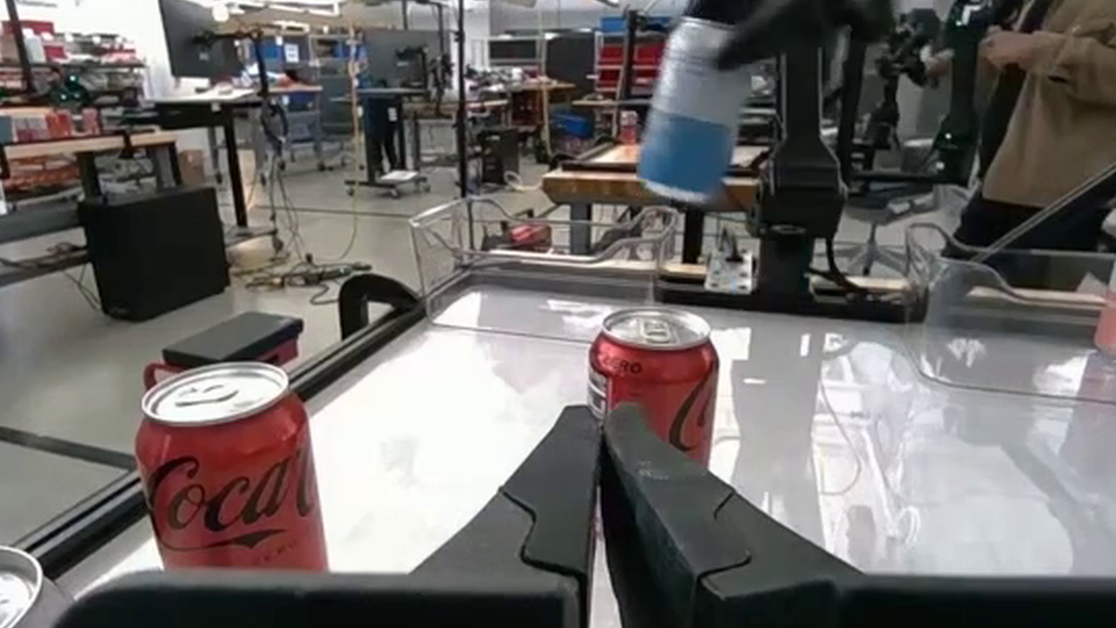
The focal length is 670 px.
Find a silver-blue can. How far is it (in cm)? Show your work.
Location: (699, 95)
Endpoints: (674, 201), (719, 25)
Apparent size = sqrt((719 - 674)^2 + (201 - 25)^2) = 182 px
True size: about 12.0 cm
Depth = focal length * true size / apparent size = 670 * 12.0 / 182 = 44.2 cm
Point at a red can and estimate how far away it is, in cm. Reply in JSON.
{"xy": [223, 449], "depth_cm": 25.0}
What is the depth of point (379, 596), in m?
0.035
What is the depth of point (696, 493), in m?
0.074
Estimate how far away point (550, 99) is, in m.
4.656
